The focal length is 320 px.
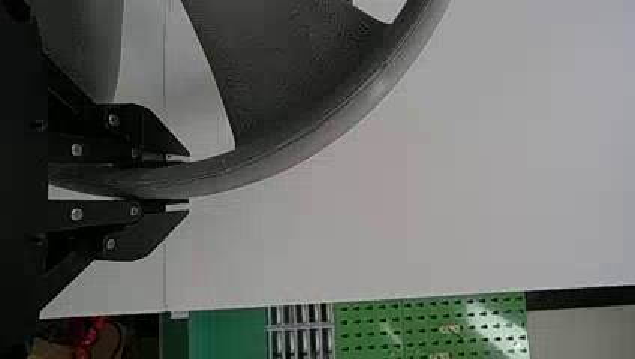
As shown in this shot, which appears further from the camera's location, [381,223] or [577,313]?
[577,313]

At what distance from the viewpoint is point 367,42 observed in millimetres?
135

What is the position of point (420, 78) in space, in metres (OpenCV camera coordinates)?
(0.127, -0.132, 0.407)

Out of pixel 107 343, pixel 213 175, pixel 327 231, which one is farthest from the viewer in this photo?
pixel 107 343

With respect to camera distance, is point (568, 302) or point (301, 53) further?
point (568, 302)

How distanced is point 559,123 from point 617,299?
151.2cm

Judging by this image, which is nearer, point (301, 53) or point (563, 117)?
point (301, 53)

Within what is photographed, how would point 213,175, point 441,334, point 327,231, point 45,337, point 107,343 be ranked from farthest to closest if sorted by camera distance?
point 441,334, point 107,343, point 45,337, point 327,231, point 213,175

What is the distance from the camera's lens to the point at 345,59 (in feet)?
0.448

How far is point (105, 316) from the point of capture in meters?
0.813

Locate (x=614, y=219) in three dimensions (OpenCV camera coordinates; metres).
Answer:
(0.372, 0.046, 0.402)

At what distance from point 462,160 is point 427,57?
138 millimetres

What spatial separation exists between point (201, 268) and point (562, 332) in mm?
1561

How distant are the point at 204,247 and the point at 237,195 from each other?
7.2cm

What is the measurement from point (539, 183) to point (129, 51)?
535mm

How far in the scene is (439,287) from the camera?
1.267 feet

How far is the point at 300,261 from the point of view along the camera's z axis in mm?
381

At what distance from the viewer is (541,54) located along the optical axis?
16.41 inches

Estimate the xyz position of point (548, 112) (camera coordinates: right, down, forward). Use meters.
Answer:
(0.295, -0.089, 0.410)

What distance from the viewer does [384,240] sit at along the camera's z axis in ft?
1.273

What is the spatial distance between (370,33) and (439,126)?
0.297m

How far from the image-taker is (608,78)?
0.419 meters

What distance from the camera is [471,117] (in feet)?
1.330
